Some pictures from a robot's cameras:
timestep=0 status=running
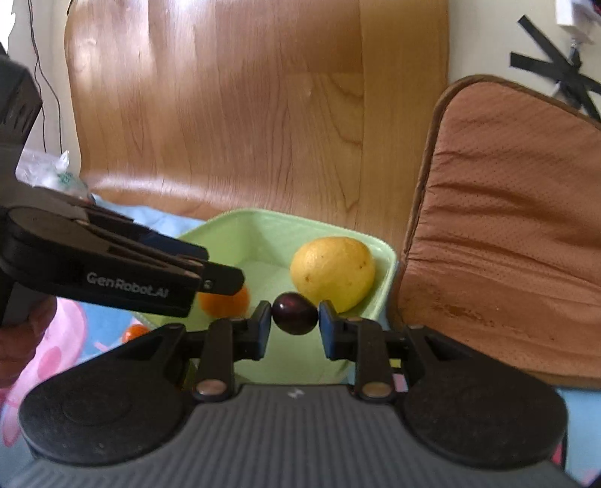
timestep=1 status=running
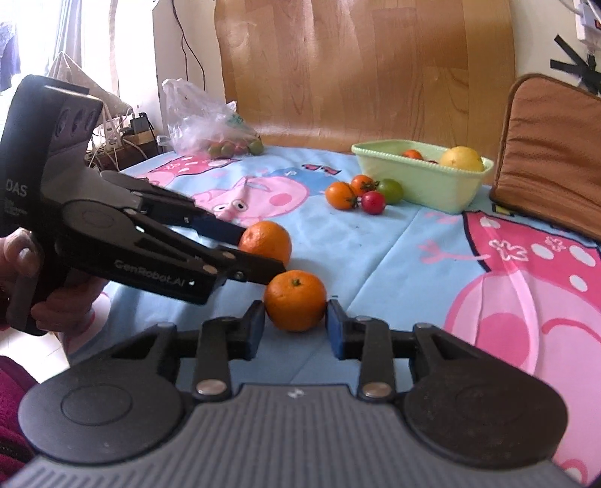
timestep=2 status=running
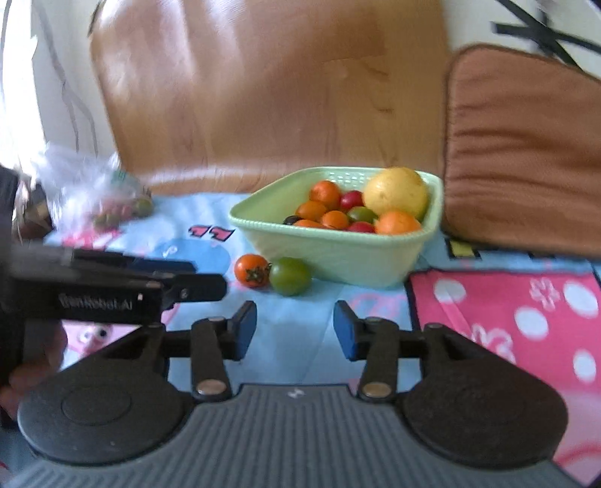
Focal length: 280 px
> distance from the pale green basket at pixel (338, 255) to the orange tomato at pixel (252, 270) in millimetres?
Roughly 68 millimeters.
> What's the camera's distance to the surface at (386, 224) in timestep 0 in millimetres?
Roughly 333 millimeters.
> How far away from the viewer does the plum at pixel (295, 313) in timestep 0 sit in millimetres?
Roughly 134 millimeters.
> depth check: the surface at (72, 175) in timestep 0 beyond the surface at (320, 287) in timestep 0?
Yes.
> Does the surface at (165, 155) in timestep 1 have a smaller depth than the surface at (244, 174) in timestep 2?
No.
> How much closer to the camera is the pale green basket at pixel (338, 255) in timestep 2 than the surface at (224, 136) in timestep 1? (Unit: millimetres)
344 millimeters.
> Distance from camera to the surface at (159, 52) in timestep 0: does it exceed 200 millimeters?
Yes.
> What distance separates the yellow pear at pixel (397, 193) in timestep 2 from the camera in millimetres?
Roughly 241 millimeters.
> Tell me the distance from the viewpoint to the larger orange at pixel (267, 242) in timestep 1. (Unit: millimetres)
Roughly 194 millimeters.
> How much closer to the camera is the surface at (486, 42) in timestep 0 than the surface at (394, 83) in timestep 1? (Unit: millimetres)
273 millimeters.
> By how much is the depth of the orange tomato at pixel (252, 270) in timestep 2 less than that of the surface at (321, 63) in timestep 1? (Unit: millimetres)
312 millimeters.
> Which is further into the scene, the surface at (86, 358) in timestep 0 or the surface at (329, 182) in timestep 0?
The surface at (329, 182) in timestep 0.
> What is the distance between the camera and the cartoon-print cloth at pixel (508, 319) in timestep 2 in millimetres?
Roughly 143 millimeters.
